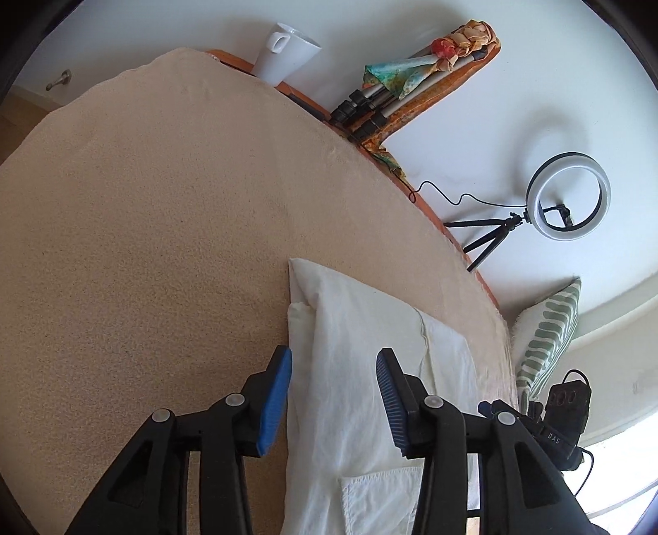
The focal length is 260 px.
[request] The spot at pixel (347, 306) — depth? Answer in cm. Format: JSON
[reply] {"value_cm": 16.6}
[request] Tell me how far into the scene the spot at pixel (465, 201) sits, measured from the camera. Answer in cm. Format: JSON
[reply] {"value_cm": 53.3}
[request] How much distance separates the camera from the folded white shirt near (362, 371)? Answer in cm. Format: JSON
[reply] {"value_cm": 14.3}
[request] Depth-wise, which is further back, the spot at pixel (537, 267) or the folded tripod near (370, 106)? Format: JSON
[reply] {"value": "spot at pixel (537, 267)"}
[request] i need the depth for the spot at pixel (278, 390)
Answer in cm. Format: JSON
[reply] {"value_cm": 8.6}
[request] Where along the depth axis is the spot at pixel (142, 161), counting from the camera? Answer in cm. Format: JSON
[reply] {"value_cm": 13.3}
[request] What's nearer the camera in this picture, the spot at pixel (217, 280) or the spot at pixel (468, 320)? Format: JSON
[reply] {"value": "spot at pixel (217, 280)"}
